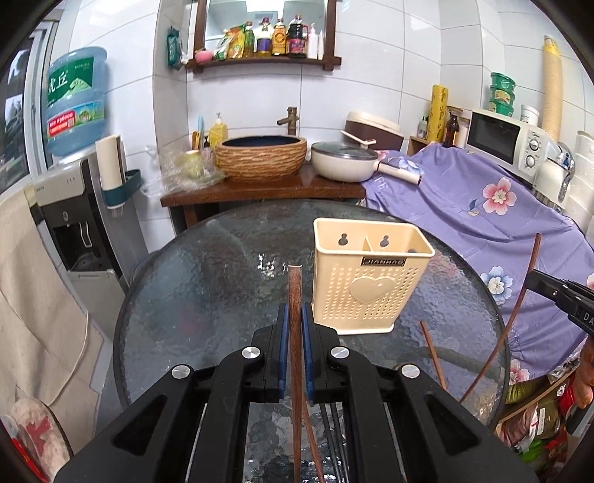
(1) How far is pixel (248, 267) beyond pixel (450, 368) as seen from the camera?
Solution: Just about 190 millimeters.
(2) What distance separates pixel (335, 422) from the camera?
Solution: 213 millimeters or so.
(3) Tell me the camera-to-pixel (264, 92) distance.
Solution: Roughly 957 millimeters.
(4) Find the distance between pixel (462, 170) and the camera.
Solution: It's roughly 801 millimeters from the lens.
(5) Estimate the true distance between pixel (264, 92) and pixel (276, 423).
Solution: My estimate is 1264 millimeters.
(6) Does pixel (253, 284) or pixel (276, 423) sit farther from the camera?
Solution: pixel (253, 284)
